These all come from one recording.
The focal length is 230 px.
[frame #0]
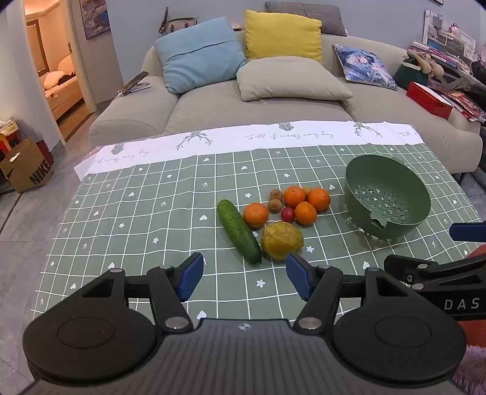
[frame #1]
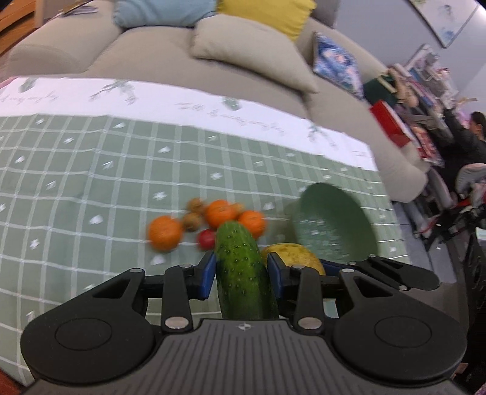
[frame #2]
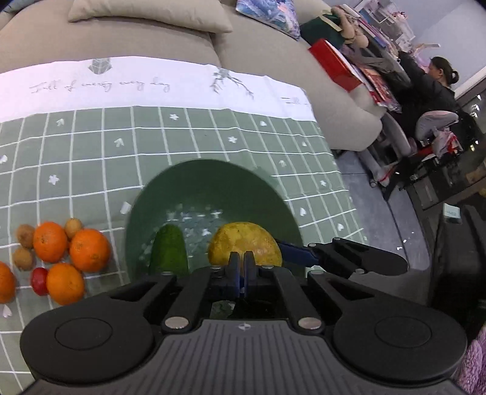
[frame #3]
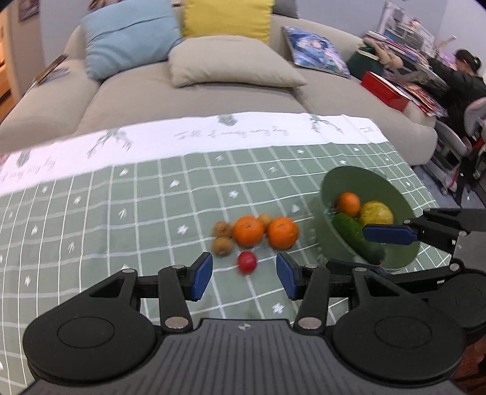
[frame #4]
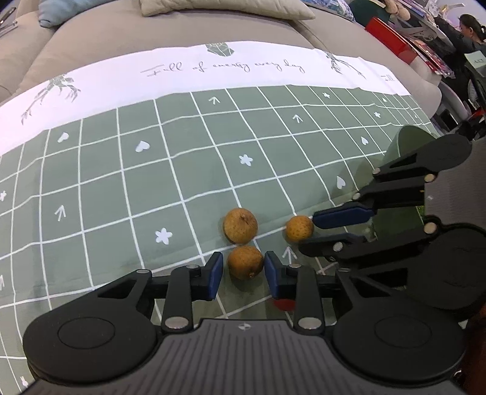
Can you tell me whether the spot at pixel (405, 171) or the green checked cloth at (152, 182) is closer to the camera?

the spot at pixel (405, 171)

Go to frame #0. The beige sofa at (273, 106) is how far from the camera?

roughly 30.2 inches

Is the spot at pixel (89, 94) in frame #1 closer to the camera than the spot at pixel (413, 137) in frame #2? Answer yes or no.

yes

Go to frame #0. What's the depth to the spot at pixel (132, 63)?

roughly 47.3 inches

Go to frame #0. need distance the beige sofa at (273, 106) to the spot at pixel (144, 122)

roughly 18.6 inches

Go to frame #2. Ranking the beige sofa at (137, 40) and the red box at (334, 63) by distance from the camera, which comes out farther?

the red box

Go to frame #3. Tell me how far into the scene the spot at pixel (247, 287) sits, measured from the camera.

roughly 11.1 inches

